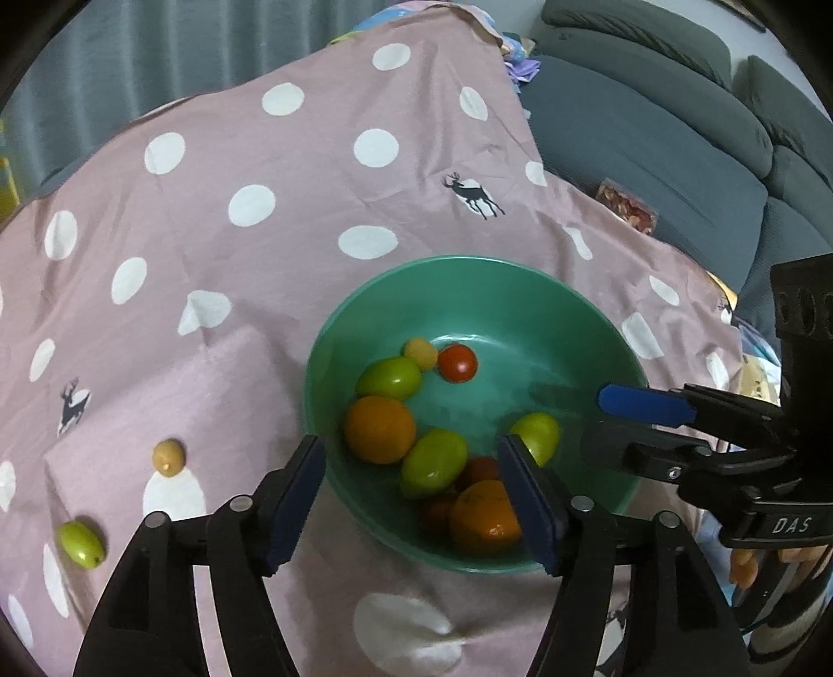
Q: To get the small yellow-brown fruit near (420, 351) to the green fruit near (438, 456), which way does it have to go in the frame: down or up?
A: down
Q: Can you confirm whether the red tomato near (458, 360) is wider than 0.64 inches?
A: yes
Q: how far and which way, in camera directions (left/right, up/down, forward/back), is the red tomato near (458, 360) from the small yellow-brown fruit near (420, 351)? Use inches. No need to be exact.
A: 1 to the right, 0 down and 0 back
